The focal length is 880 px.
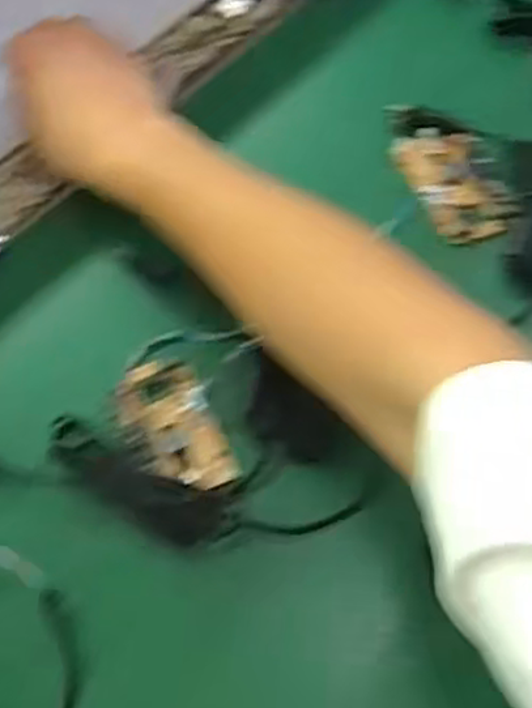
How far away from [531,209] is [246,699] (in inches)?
12.72

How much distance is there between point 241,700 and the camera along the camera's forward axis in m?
0.491

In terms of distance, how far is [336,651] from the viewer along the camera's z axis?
49.1 cm

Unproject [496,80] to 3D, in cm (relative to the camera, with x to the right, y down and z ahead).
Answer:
(15.0, -17.9, 56.1)

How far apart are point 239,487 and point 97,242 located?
0.173 m

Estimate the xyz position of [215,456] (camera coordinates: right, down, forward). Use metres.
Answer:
(-0.026, 0.054, 0.465)

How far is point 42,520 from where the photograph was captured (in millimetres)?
478

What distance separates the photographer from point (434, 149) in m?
0.534

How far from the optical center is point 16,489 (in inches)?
18.72

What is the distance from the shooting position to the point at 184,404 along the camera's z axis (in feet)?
1.558

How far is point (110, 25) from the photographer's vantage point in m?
0.594

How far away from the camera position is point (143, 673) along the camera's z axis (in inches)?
19.23

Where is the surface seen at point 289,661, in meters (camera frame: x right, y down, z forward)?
(0.014, 0.171, 0.493)

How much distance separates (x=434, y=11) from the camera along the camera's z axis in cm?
59.5
